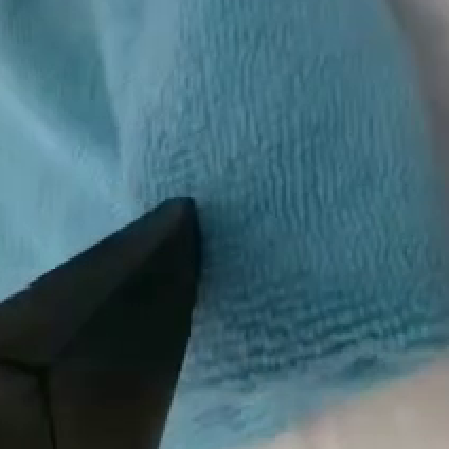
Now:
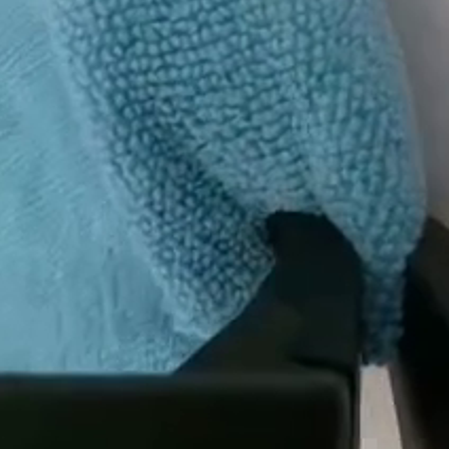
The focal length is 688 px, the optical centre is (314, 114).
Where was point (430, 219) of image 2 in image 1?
on the gripper
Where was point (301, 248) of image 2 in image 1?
on the gripper
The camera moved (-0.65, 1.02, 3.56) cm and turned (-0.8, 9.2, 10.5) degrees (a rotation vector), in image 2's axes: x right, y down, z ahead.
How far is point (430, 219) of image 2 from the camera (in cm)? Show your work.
Same point in image 1: it moves with the camera, so can't triangulate
Depth ~ 9.5 cm
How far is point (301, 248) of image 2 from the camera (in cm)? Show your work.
Same point in image 1: it moves with the camera, so can't triangulate
Depth ~ 8.2 cm
